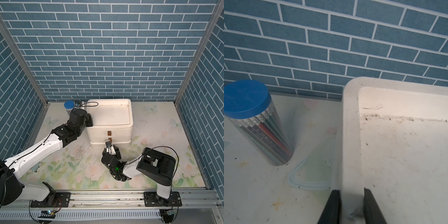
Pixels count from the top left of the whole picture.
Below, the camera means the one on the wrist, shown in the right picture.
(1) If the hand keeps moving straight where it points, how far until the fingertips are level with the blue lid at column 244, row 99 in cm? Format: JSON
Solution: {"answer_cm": 11.8}
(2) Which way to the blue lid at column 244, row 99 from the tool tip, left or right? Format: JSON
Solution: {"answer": "left"}
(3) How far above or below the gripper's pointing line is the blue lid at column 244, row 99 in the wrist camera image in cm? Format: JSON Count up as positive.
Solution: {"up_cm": 3.0}
